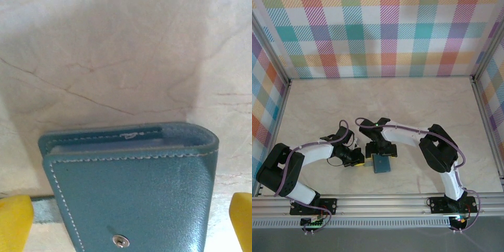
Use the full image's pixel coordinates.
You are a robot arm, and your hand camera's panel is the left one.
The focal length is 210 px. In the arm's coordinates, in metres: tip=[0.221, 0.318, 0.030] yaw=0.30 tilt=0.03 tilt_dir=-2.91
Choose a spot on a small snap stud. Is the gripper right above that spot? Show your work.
Small snap stud: pixel (120, 241)
Spot straight below the gripper: (130, 204)
Gap right in the picture ≈ -0.006 m
Gap up in the picture ≈ -0.026 m
Picture right, in the arm's axes = (cos(yaw), sin(yaw)) = (cos(0.30), sin(0.30)) = (0.955, 0.296)
Picture up, in the arm's axes = (-sin(yaw), cos(yaw)) = (-0.296, 0.955)
Move = gap right · picture right + gap up · picture up = -0.006 · (0.955, 0.296) + (-0.026) · (-0.296, 0.955) = (0.002, -0.027) m
Target = tip + move = (0.221, 0.318) + (0.002, -0.027) = (0.223, 0.291) m
Length of the move = √(0.002² + (-0.027)²) = 0.027 m
Lined up (within 0.02 m)? 0.027 ≥ 0.02, so no
